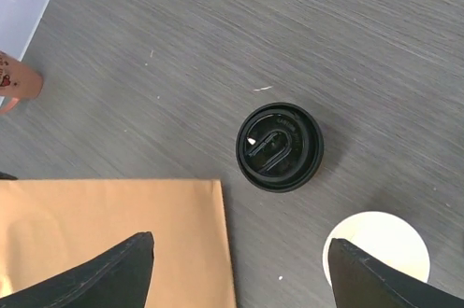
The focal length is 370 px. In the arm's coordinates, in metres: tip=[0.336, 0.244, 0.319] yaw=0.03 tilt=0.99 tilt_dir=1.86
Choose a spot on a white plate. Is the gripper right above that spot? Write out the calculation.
White plate: pixel (383, 234)
Going straight down, the gripper lands at: (338, 230)
Error right in the picture ≈ 0.051 m
Error up in the picture ≈ -0.002 m
Picture right, in the arm's axes = (cos(yaw), sin(yaw)) = (cos(0.03), sin(0.03)) = (1.000, 0.030)
Picture up, in the arm's axes = (-sin(yaw), cos(yaw)) = (-0.030, 1.000)
Move = error right × picture right + error up × picture up = 0.051 × (1.000, 0.030) + (-0.002) × (-0.030, 1.000) = (0.051, 0.000) m
New position = tip + move = (0.336, 0.244) + (0.051, 0.000) = (0.387, 0.244) m
Distance to move = √(0.051² + 0.000²) = 0.051 m
Lined up (within 0.02 m)? 0.051 ≥ 0.02, so no
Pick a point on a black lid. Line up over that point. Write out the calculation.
Black lid: pixel (279, 138)
Going straight down, the gripper lands at: (338, 230)
Error right in the picture ≈ -0.040 m
Error up in the picture ≈ 0.089 m
Picture right, in the arm's axes = (cos(yaw), sin(yaw)) = (cos(0.03), sin(0.03)) = (1.000, 0.030)
Picture up, in the arm's axes = (-sin(yaw), cos(yaw)) = (-0.030, 1.000)
Move = error right × picture right + error up × picture up = -0.040 × (1.000, 0.030) + 0.089 × (-0.030, 1.000) = (-0.043, 0.088) m
New position = tip + move = (0.336, 0.244) + (-0.043, 0.088) = (0.293, 0.332) m
Distance to move = √((-0.043)² + 0.088²) = 0.098 m
Lined up already (within 0.02 m)? 0.098 ≥ 0.02, so no
